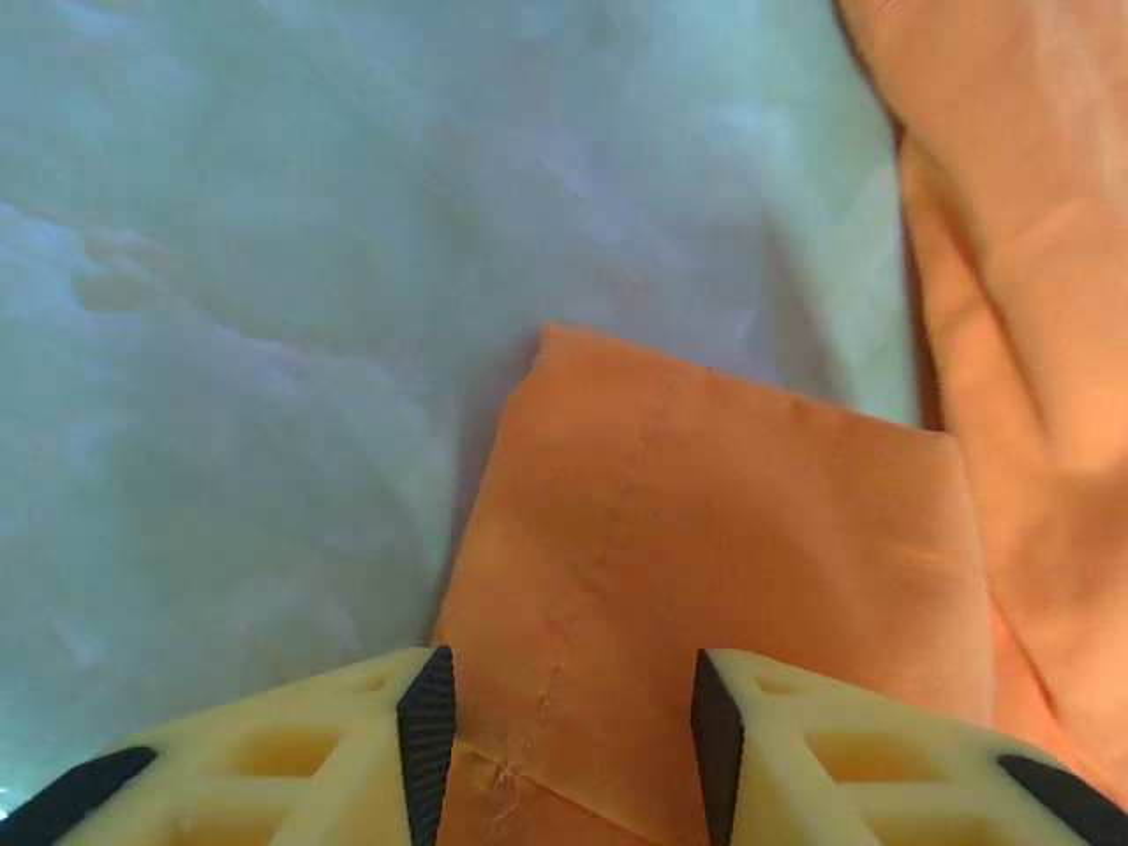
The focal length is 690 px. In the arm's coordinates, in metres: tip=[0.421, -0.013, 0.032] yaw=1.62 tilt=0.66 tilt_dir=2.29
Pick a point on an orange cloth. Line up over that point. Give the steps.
Orange cloth: pixel (672, 506)
Spot straight below the gripper: (572, 638)
Offset right in the picture ~ 0.015 m
Offset up in the picture ~ 0.017 m
Picture right, in the arm's axes = (cos(yaw), sin(yaw)) = (cos(1.62), sin(1.62)) = (-0.049, 0.999)
Picture up, in the arm's axes = (-sin(yaw), cos(yaw)) = (-0.999, -0.049)
Move = offset right * picture right + offset up * picture up = 0.015 * (-0.049, 0.999) + 0.017 * (-0.999, -0.049) = (-0.018, 0.014) m
Target = tip + move = (0.421, -0.013) + (-0.018, 0.014) = (0.403, 0.001) m
Distance to move = sqrt((-0.018)**2 + 0.014**2) = 0.023 m
Already lined up (within 0.02 m)? 0.023 >= 0.02, so no
